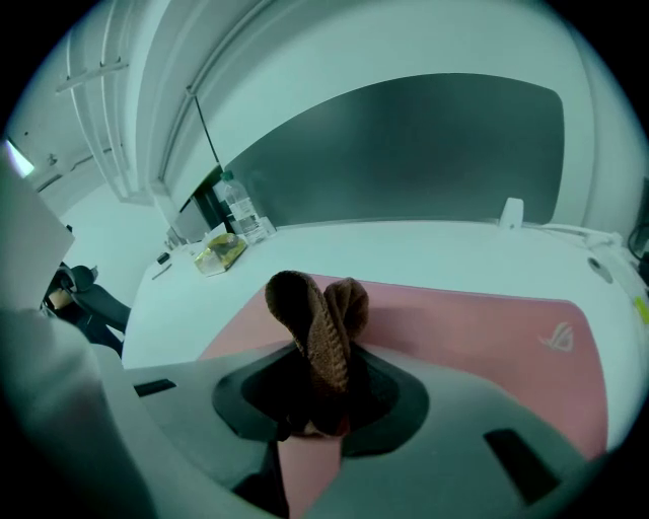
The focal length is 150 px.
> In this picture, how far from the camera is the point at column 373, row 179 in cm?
25.7 centimeters
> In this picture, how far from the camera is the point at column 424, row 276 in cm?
16.7 centimeters
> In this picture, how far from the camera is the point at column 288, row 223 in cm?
43.1 centimeters
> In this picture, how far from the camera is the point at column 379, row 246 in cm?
24.2 centimeters
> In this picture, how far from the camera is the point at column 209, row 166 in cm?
83.0 centimeters
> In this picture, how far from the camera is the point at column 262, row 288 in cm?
24.0 centimeters
